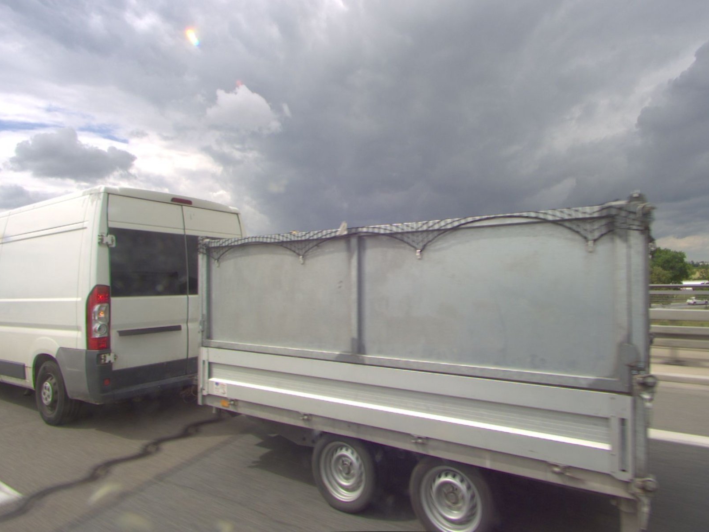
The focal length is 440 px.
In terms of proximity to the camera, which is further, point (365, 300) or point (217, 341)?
point (217, 341)

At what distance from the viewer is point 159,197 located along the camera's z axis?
14.1 feet

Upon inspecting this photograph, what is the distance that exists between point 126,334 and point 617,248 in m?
3.89

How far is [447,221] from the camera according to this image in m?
2.37

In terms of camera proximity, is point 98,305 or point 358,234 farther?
point 98,305

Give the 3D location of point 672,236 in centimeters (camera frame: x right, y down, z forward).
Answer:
(141, -12, 185)

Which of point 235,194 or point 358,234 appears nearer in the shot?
point 358,234

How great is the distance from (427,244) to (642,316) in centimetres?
108

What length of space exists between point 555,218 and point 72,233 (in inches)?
183

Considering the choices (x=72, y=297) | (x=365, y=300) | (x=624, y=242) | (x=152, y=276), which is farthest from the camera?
(x=72, y=297)

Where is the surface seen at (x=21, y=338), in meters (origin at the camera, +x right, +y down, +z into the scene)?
(-3.72, 0.78, 5.12)

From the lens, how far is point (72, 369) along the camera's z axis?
4.75 metres

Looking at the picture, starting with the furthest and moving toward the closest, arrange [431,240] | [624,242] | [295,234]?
[295,234], [431,240], [624,242]

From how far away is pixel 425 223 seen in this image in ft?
7.81

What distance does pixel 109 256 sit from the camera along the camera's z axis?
13.6 feet

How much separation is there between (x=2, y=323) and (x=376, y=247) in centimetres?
531

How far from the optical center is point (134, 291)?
12.1 feet

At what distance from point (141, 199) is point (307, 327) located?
7.38ft

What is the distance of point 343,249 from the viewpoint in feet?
9.04

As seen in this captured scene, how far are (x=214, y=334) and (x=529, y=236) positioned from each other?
11.8ft

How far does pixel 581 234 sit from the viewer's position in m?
1.98

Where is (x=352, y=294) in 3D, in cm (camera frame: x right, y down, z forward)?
(0, 17, 269)

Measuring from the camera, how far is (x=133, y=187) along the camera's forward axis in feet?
13.6
